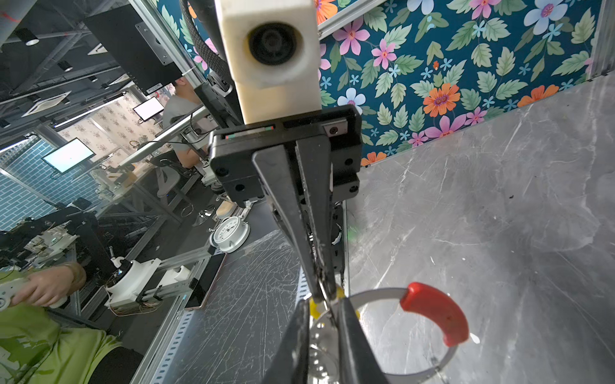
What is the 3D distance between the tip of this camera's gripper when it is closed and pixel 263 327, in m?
0.470

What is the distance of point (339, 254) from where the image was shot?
51.4 centimetres

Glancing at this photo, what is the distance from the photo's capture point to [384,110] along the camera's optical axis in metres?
0.695

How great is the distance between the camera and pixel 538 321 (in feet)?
0.969

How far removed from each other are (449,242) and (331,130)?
39.3 centimetres

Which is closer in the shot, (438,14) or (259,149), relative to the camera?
(259,149)

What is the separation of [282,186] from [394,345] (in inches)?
14.39

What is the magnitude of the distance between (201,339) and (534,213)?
0.758 meters

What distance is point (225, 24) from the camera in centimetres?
7.5

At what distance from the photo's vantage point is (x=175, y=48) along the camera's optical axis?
590mm

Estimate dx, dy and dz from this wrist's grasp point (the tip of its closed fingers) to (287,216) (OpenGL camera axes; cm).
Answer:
(-1.7, 3.5, -1.9)

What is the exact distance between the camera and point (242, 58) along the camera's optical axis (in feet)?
0.283

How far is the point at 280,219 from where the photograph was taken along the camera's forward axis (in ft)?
0.416

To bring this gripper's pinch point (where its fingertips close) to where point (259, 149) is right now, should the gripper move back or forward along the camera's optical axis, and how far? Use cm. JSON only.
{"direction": "forward", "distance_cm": 3.4}

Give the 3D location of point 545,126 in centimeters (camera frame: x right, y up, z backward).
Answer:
(52.6, 13.0, -51.0)

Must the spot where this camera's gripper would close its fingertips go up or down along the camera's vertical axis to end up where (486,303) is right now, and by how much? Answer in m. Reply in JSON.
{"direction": "down", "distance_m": 0.122}

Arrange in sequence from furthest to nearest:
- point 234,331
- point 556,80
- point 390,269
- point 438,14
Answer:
point 556,80 > point 438,14 > point 234,331 > point 390,269

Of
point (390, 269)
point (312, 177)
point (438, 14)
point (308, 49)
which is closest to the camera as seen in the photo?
point (308, 49)

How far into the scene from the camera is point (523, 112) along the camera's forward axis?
57.4 cm

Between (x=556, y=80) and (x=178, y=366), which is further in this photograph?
(x=556, y=80)

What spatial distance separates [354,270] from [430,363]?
195 mm

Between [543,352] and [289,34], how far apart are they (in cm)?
43.5

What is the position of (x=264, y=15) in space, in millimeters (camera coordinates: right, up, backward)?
(-20, 55, -74)

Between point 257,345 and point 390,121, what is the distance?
2.232 feet

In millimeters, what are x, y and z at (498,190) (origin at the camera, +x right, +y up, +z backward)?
(368, -10, -454)

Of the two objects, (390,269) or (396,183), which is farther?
(396,183)

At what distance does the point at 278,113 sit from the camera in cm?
14.7
